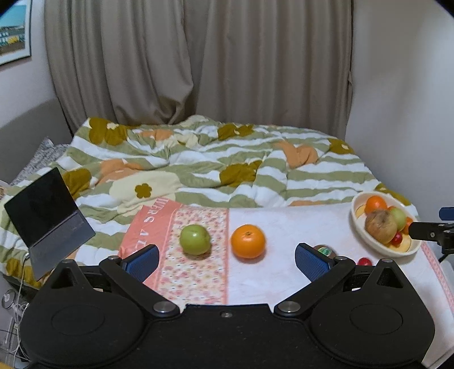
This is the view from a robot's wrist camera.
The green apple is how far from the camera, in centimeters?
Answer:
33.4 cm
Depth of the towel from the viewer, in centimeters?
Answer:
32.6 cm
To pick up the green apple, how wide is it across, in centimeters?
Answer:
5.4 cm
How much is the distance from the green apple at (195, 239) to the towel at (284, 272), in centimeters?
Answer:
15.6 cm
